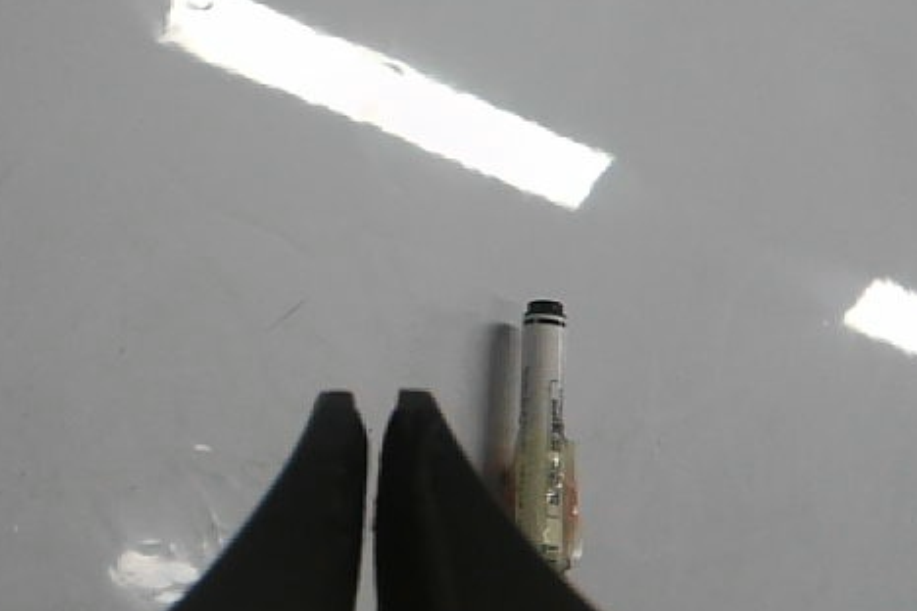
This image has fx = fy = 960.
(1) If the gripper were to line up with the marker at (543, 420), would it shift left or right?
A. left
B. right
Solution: B. right
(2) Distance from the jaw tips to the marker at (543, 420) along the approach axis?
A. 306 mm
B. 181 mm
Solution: B. 181 mm
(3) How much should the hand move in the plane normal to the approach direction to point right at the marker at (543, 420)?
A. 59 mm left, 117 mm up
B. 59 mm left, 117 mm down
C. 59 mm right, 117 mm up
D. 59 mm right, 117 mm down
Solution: D. 59 mm right, 117 mm down
